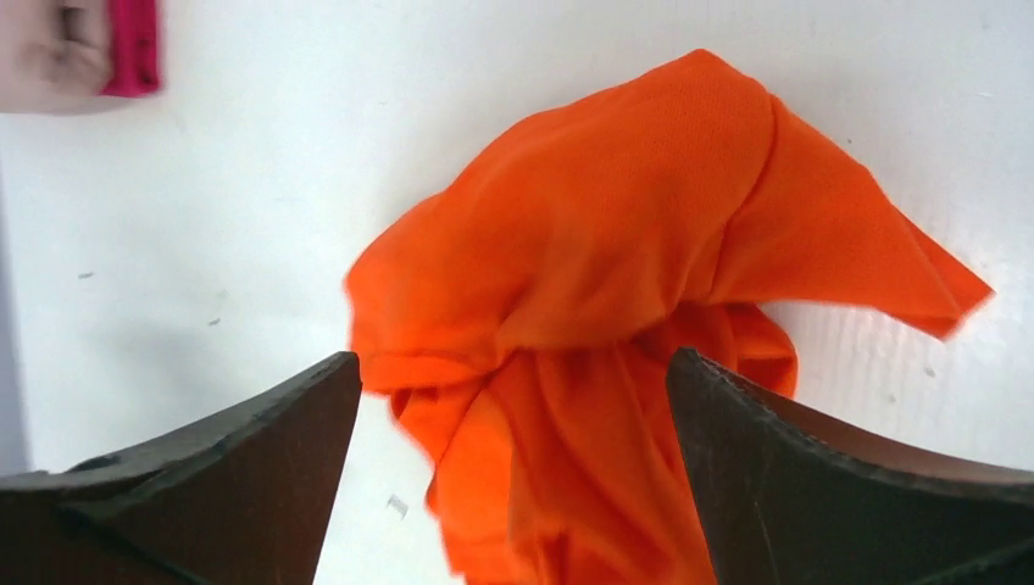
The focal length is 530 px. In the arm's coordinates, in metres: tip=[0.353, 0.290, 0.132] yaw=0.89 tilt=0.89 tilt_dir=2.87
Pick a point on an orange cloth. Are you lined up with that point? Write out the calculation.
Orange cloth: pixel (662, 206)
Spot straight below the gripper: (554, 335)
Error right in the picture: about 0.034 m
Error up in the picture: about 0.043 m
Picture right, in the arm's axes = (cos(yaw), sin(yaw)) = (cos(0.89), sin(0.89)) = (0.629, 0.777)
Picture up, in the arm's axes = (-sin(yaw), cos(yaw)) = (-0.777, 0.629)
Move = error right * picture right + error up * picture up = 0.034 * (0.629, 0.777) + 0.043 * (-0.777, 0.629) = (-0.012, 0.053) m
Goal = tip + move = (0.353, 0.290) + (-0.012, 0.053) = (0.341, 0.343) m
Length of the move = sqrt((-0.012)^2 + 0.053^2) = 0.054 m
Lined up (within 0.02 m)? 0.054 >= 0.02, so no
